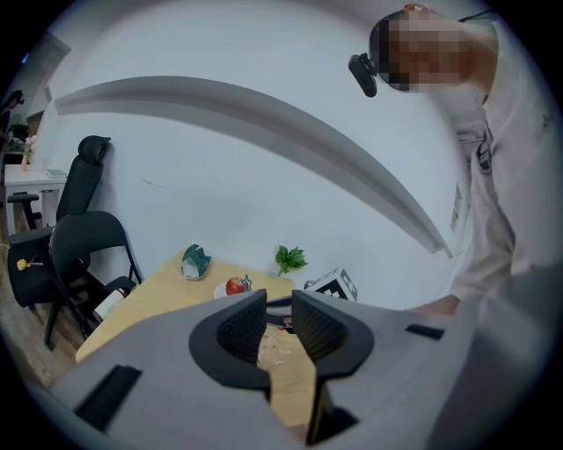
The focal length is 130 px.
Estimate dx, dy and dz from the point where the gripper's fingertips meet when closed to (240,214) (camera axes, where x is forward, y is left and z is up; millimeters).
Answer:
(512, 209, 104)

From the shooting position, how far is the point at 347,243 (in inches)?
29.95

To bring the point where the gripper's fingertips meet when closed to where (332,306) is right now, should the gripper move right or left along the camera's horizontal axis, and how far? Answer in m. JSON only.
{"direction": "right", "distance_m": 0.024}

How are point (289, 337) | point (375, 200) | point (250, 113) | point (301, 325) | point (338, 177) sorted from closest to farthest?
1. point (301, 325)
2. point (289, 337)
3. point (250, 113)
4. point (338, 177)
5. point (375, 200)

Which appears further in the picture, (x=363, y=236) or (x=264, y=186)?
(x=363, y=236)

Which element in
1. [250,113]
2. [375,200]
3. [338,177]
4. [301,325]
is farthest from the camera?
[375,200]

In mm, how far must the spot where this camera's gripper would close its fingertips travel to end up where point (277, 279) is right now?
629

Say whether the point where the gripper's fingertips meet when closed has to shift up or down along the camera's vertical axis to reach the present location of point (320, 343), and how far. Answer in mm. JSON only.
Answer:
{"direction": "down", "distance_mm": 20}

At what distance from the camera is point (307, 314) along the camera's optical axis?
8.5 centimetres

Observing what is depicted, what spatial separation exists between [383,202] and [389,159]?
0.313m

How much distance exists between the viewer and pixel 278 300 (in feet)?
0.926

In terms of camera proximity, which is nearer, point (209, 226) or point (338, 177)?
point (209, 226)

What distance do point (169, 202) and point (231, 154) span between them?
39.6 cm

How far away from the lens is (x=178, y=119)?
46.6 cm

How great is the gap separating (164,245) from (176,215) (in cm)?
18.7

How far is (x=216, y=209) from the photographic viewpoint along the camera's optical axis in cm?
59.6

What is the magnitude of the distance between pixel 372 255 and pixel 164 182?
133.5 centimetres

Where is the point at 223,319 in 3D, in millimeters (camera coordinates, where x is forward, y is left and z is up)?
(61, 32, -52)

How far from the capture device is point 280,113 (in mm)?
495

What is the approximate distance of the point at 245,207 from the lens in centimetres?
62.0

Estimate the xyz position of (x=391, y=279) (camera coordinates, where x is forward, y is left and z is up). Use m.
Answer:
(0.940, -0.981, -0.490)

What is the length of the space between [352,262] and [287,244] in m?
0.469

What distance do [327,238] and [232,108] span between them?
85.9 cm

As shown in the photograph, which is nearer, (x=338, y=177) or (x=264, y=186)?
(x=264, y=186)

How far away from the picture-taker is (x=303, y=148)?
61.5cm

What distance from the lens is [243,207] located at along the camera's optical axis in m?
0.618

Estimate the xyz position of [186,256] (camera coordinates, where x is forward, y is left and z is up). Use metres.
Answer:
(0.414, 0.349, -0.112)
